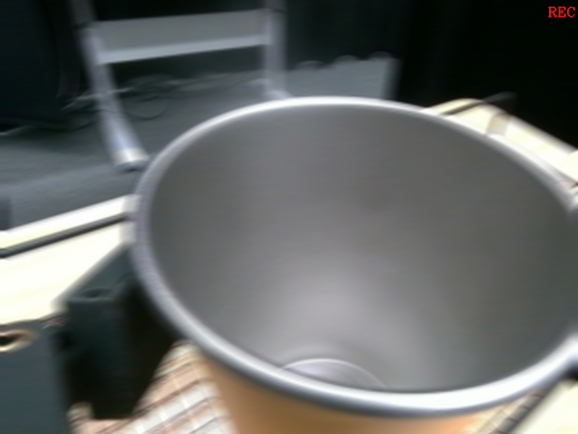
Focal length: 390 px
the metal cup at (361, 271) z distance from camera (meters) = 0.1
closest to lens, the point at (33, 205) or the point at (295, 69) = point at (33, 205)
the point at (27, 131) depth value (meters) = 1.6
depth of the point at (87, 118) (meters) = 1.7
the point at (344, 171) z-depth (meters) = 0.1
